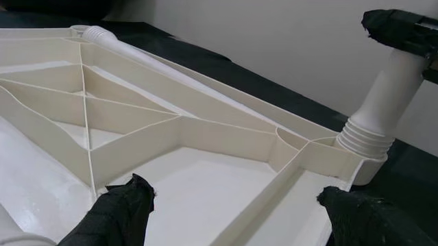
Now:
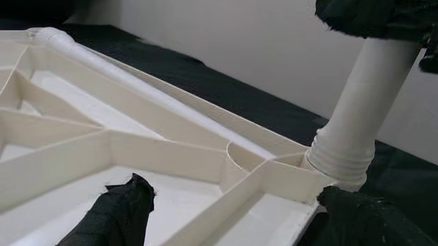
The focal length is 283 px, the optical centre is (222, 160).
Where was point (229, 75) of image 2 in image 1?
[256, 72]
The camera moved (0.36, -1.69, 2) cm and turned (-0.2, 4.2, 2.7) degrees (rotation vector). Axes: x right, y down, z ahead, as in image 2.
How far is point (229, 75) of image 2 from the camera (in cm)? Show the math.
Same point in image 1: (256, 72)
Lens distortion: small
Corrected for the turn = (256, 72) rotated by (0.2, -4.2, -2.7) degrees = (231, 70)
Disparity in y = 70 − 75 = -5 px, too small to triangulate
Depth ≈ 63.5 cm
